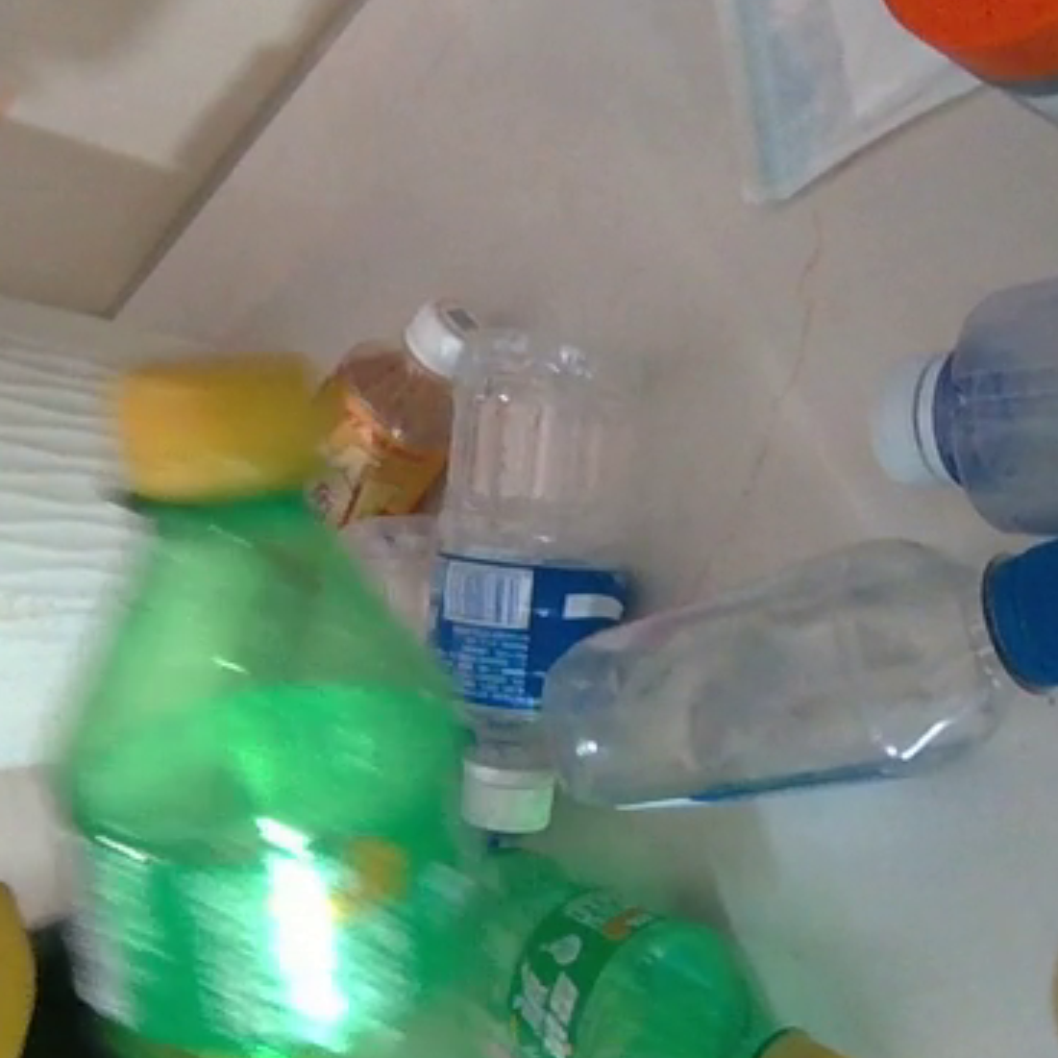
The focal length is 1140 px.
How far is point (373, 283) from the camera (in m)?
0.535
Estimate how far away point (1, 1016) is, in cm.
9.1
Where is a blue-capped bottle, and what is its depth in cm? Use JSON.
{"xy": [869, 664], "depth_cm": 25.5}
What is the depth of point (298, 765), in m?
0.157
